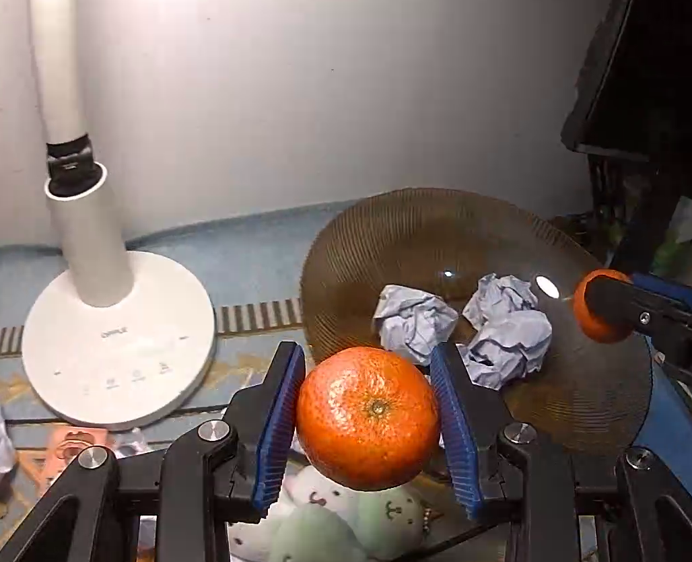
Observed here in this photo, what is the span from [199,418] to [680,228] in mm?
578

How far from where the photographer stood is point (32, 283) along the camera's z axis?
297 millimetres

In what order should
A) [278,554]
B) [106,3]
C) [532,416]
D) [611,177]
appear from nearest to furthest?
[278,554], [106,3], [532,416], [611,177]

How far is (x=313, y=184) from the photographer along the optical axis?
368 millimetres

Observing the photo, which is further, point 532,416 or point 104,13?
point 532,416

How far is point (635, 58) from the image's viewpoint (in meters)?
0.222

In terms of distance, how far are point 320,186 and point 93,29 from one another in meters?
0.239

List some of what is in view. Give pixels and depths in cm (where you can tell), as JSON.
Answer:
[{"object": "amber ribbed glass plate", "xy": [423, 229]}, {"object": "white desk lamp", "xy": [117, 343], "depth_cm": 26.4}, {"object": "orange tangerine", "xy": [367, 417], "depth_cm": 9.2}]

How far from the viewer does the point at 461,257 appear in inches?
14.95

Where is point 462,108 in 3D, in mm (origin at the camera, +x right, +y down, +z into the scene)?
(108, -160, 351)

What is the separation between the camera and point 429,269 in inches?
14.71

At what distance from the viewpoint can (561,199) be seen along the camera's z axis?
486mm

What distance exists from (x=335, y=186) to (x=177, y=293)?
0.172 m

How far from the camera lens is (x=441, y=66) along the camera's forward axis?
0.314 m

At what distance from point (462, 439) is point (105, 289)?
0.932 ft

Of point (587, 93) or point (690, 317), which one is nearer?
point (690, 317)

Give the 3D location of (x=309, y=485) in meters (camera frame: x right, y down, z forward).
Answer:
(-0.021, 0.115, 0.212)

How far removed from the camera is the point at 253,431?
8.0 cm
